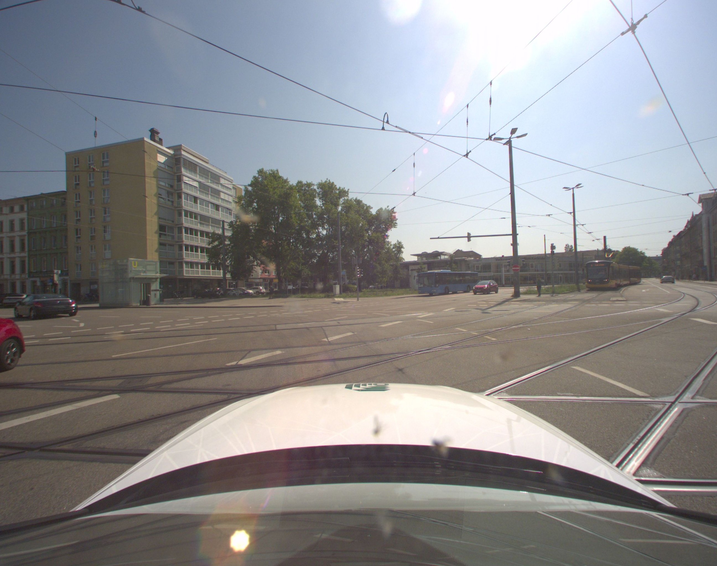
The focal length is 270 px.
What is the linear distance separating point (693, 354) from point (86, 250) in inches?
2370

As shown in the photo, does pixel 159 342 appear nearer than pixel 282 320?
Yes

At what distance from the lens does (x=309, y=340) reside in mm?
7393

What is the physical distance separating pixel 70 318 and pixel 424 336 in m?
19.5

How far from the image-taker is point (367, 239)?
5039 centimetres

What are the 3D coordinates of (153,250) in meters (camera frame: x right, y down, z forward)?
(-30.29, -4.40, 38.80)

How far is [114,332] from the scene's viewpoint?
9939 mm

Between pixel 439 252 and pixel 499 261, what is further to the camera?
pixel 439 252

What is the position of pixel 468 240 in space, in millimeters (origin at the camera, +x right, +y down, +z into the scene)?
(10041, -3882, 25655)

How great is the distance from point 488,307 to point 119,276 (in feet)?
98.6

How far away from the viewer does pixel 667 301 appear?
16050mm

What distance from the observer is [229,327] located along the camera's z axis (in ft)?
34.0

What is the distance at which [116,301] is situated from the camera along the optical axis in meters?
23.9

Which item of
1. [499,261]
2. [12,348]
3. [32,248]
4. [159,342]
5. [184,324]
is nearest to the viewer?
[12,348]

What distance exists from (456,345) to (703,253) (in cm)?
9998

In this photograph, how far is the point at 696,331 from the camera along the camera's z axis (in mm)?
7128

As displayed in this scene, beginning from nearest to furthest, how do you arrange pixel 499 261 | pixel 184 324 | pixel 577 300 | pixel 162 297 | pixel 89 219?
pixel 184 324
pixel 577 300
pixel 162 297
pixel 89 219
pixel 499 261

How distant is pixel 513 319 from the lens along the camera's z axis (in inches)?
406

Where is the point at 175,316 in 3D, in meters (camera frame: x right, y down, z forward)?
(-10.15, 1.86, 14.45)

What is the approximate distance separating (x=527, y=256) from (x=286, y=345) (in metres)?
73.9

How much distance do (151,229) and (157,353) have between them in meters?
42.0

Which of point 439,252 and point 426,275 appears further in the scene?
point 439,252

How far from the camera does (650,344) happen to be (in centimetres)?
600
